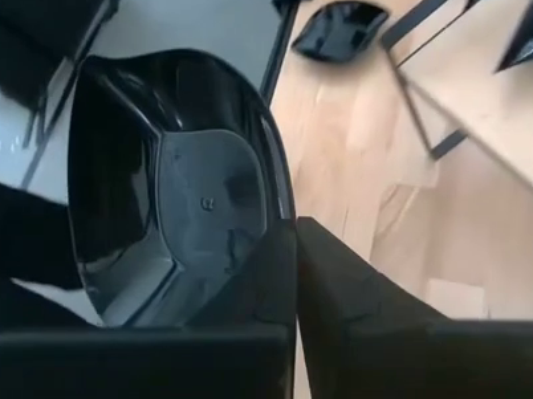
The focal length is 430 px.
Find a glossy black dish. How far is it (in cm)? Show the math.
Position in the image: (342, 27)
Endpoints: (319, 60), (361, 1)
Size in the image = sqrt((361 - 319)**2 + (60 - 1)**2) = 72 px
Actual size ~ 7.8 cm
Depth = focal length * actual size / size in the image = 430 * 7.8 / 72 = 46.6 cm
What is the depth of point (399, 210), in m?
0.39
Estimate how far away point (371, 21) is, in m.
0.46
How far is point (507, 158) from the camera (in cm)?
22.2
